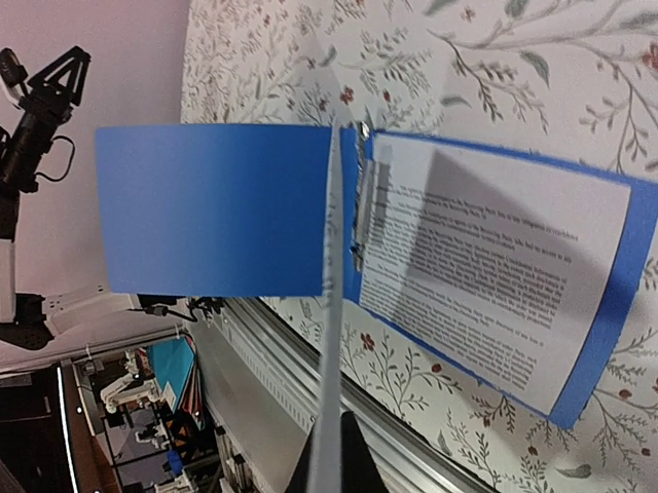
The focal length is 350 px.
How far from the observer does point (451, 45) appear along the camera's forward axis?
8.05 inches

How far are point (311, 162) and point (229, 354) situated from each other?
486 millimetres

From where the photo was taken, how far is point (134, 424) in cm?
350.6

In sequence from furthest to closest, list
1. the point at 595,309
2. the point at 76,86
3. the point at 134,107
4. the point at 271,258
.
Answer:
the point at 134,107 → the point at 76,86 → the point at 271,258 → the point at 595,309

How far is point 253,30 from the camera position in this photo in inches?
16.01

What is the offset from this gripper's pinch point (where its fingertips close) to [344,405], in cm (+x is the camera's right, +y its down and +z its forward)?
(1.5, 12.8, 27.4)

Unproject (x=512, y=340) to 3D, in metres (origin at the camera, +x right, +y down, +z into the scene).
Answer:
(0.118, 0.062, 0.202)

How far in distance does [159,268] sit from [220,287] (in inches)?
2.39

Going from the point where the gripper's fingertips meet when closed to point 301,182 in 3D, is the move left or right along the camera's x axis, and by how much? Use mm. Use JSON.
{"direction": "left", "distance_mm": 26}

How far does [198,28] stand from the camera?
572 millimetres

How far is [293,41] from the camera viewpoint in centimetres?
34.2

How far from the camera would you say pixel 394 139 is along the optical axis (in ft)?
0.841

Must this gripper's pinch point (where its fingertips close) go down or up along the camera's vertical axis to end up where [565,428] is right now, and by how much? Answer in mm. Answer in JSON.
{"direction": "down", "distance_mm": 67}

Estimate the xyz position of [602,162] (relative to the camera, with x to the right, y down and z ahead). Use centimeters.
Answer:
(14.7, -4.4, 14.6)

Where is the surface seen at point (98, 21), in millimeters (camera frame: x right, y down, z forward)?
(-502, -484, 533)

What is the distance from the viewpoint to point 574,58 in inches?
5.68

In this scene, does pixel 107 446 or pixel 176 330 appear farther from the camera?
pixel 107 446

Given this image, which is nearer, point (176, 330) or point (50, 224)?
point (50, 224)

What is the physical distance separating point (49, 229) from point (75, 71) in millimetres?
460

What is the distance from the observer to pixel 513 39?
0.557 ft

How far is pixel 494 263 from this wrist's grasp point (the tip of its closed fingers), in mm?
161

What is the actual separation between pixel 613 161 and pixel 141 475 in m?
4.628

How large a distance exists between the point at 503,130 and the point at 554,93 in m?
0.041

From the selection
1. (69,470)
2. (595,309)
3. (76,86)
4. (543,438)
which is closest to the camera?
(595,309)

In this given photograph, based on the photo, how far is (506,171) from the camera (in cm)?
19.3

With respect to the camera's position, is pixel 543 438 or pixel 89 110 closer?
pixel 543 438

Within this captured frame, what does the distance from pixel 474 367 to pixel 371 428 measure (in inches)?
6.39
